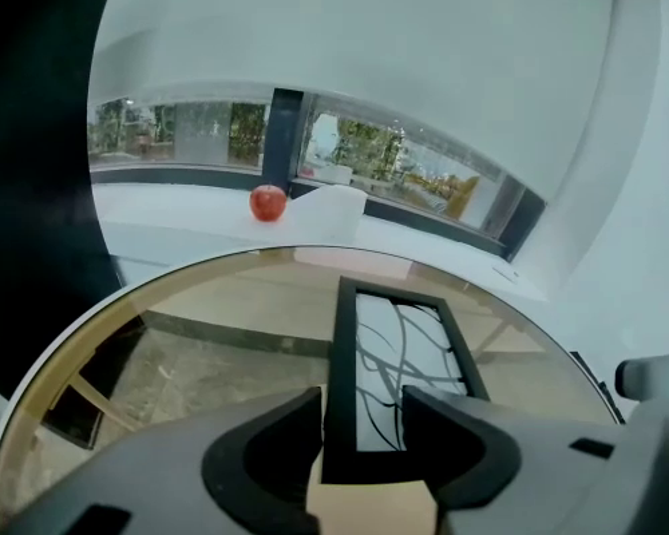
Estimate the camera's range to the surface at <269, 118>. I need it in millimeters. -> 458 millimeters
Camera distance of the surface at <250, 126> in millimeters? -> 606 millimeters
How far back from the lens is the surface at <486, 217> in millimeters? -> 795 millimeters
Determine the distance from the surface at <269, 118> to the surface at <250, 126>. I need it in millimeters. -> 211 millimeters
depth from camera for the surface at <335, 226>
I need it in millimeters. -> 424 millimeters
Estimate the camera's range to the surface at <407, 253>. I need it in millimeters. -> 460 millimeters
